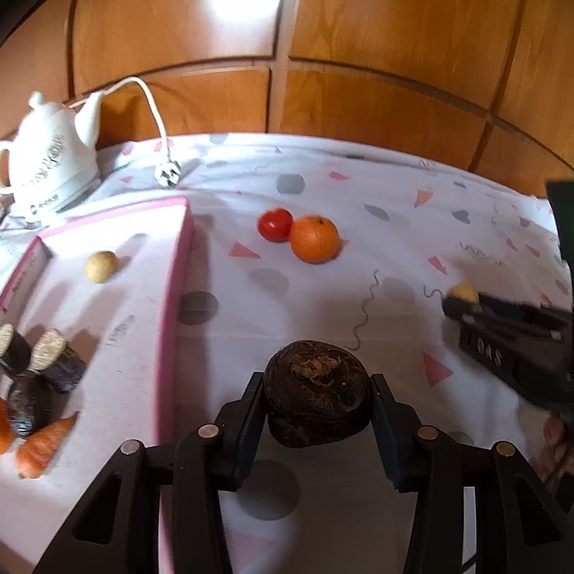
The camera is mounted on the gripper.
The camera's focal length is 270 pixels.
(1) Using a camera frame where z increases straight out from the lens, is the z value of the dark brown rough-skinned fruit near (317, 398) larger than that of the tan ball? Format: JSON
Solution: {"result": "no"}
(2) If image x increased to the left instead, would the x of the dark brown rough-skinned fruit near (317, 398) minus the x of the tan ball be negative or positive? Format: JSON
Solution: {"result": "negative"}
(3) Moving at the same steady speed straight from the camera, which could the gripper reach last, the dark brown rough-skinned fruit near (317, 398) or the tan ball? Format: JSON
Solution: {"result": "the tan ball"}
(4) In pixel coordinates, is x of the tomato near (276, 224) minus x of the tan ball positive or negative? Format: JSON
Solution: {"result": "positive"}
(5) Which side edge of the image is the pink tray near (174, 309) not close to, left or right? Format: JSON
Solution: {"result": "right"}
